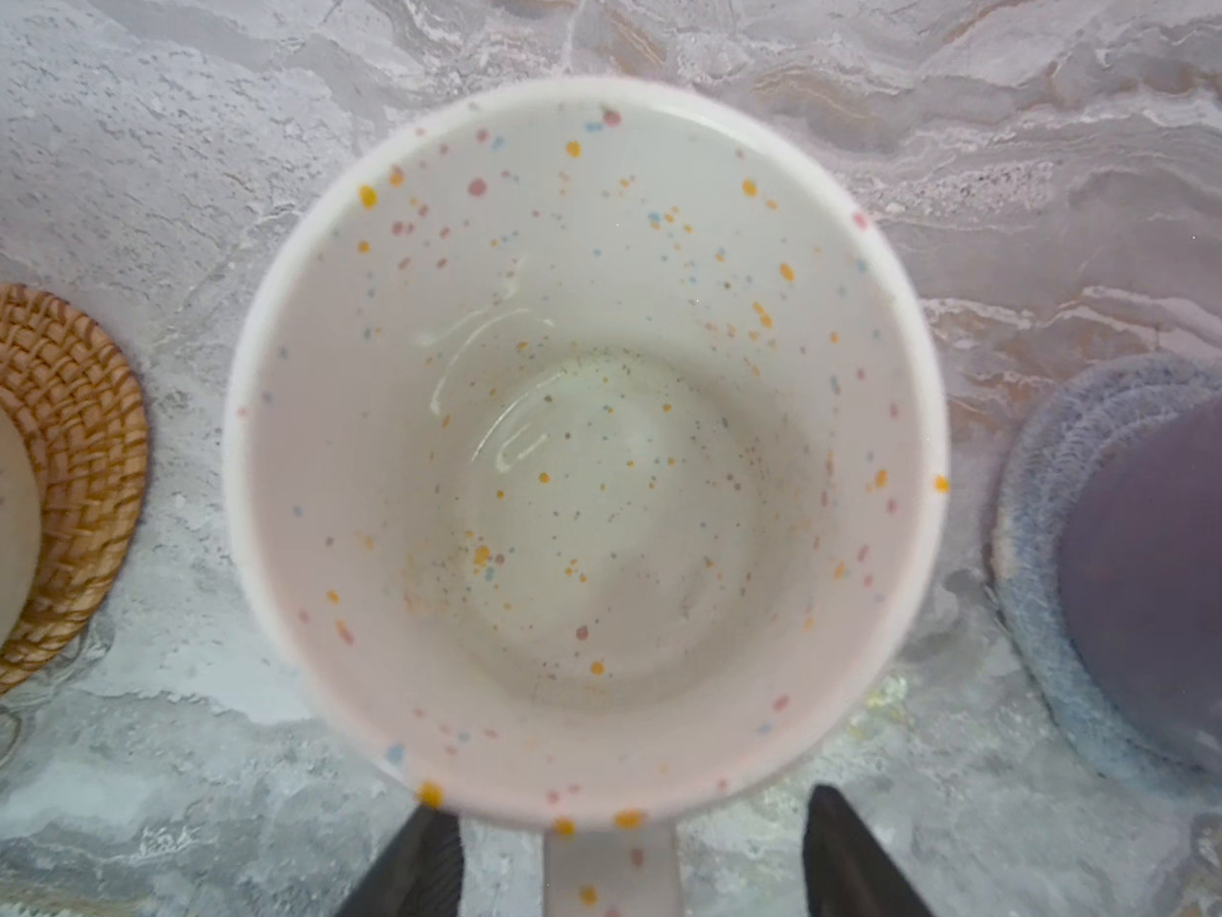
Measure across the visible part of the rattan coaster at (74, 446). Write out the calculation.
Real size ≈ 9.4 cm
Edges: (1, 284), (71, 640)
Size in pixels = √((71 − 1)² + (640 − 284)²) = 363 px
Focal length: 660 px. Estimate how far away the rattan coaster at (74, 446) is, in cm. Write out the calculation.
Depth = focal length × real size ÷ size in pixels = 660 × 9.4 ÷ 363 = 17.1 cm
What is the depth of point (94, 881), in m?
0.157
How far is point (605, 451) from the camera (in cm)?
17.1
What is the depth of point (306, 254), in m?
0.088
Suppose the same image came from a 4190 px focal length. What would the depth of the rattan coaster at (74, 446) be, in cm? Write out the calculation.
Depth = focal length × real size ÷ size in pixels = 4190 × 9.4 ÷ 363 = 108.5 cm
